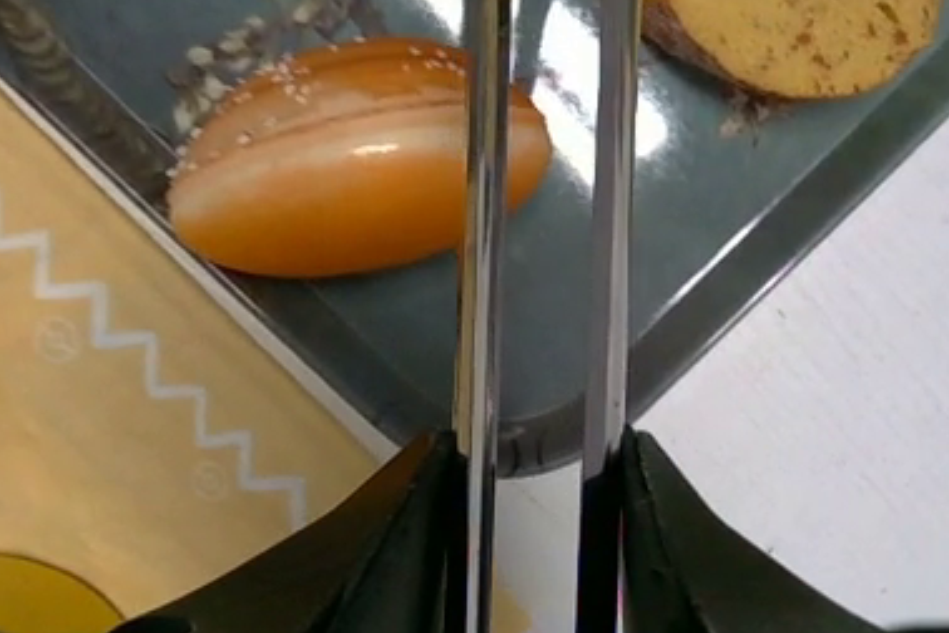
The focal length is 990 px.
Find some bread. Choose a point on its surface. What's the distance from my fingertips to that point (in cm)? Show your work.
Where the fingertips would meet: at (536, 453), depth ≈ 14.9 cm
Bread: at (322, 172), depth ≈ 19.7 cm
Ahead = object depth − fingertip depth = 19.7 − 14.9 = 4.8 cm
Right of the fingertips ≈ -4.5 cm
Down from the fingertips ≈ -5.1 cm
Straight-line distance = √(ahead² + right² + down²) = √(4.8² + (-4.5)² + (-5.1)²) = 8.3 cm
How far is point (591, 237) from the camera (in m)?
0.25
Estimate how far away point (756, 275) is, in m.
0.25
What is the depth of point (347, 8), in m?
0.24
